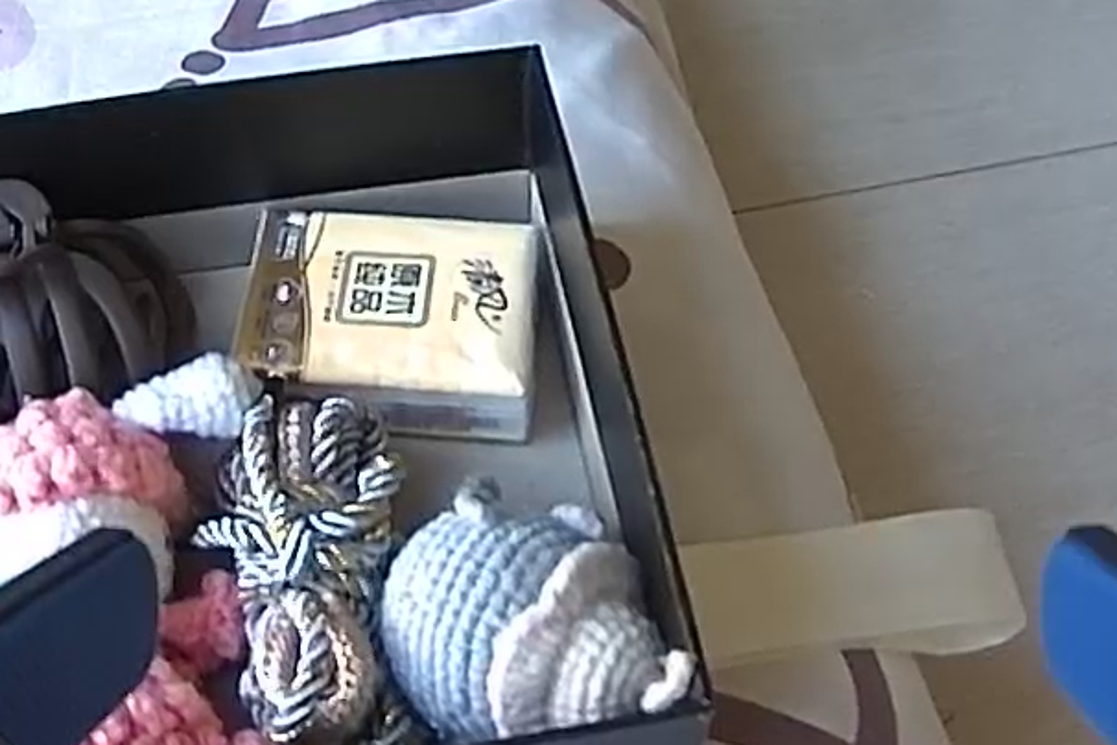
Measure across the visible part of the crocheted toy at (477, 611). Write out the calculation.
Actual size ≈ 5.3 cm
Opposite edges: (379, 628), (641, 583)
Size in pixels = √((641 - 379)² + (628 - 583)²) = 266 px
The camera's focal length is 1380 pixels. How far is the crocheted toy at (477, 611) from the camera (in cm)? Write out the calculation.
Distance = focal length × actual size / size in pixels = 1380 × 5.3 / 266 = 27.5 cm
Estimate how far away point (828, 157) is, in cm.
65.2
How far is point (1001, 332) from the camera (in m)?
0.589
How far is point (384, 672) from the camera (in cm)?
26.5
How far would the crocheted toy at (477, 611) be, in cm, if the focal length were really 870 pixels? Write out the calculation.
Distance = focal length × actual size / size in pixels = 870 × 5.3 / 266 = 17.3 cm
